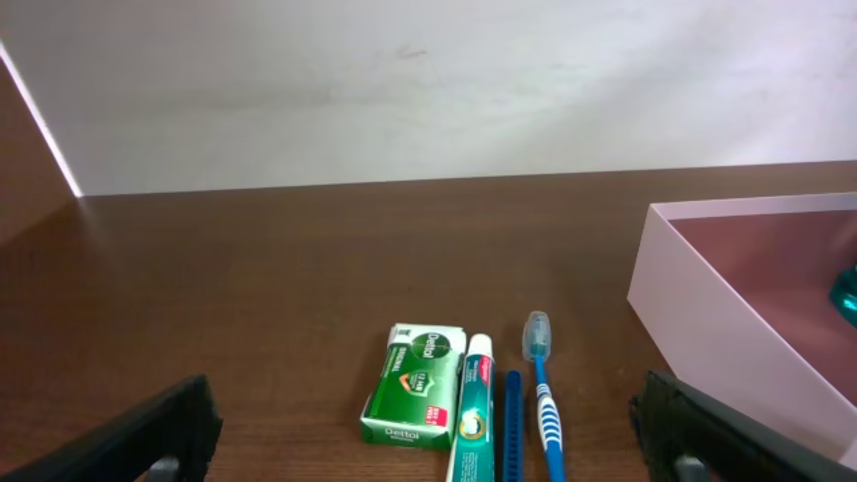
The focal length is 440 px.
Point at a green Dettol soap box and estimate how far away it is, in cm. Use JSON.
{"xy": [409, 410], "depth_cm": 26.4}
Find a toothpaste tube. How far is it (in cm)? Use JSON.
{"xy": [472, 461], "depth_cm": 24.7}
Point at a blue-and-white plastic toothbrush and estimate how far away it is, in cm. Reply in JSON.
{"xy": [537, 330], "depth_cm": 32.5}
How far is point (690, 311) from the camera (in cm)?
28.2
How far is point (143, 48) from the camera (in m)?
0.55
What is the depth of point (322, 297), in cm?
41.2
